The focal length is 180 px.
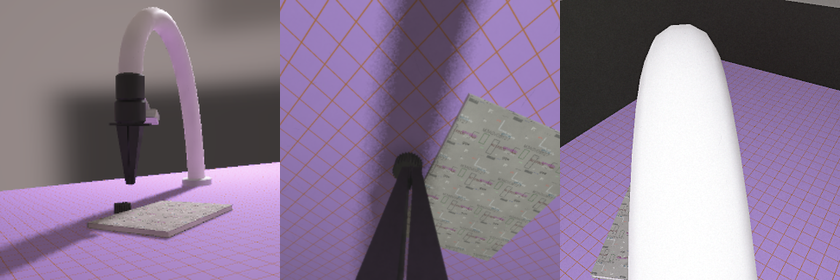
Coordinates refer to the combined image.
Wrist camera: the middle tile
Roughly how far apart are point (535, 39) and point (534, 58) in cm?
1.6

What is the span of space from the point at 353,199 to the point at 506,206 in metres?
0.223

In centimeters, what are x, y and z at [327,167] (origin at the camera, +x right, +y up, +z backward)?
(-12.6, -3.7, -24.3)

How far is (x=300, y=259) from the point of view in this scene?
364 mm

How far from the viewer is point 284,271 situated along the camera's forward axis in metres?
0.391

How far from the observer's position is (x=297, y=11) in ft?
0.525

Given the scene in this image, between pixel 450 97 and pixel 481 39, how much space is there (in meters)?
0.059

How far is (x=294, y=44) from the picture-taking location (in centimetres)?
17.3

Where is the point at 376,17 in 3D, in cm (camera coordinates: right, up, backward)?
(-3.8, 10.9, -15.8)

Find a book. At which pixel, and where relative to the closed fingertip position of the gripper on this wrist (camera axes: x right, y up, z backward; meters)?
(497, 176), offset (0.104, -0.016, -0.052)

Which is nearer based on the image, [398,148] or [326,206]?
[398,148]

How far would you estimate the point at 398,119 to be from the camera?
20.3 cm

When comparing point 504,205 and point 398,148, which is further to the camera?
point 504,205

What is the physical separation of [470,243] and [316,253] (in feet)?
0.966

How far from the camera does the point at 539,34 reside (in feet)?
0.508

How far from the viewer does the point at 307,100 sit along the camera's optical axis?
7.86 inches

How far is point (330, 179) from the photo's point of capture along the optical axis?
0.833 ft

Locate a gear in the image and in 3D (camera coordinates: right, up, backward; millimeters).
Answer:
(404, 162), at (-17, -26, -207)

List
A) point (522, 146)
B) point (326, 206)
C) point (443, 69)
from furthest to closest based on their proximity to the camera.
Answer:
1. point (326, 206)
2. point (522, 146)
3. point (443, 69)
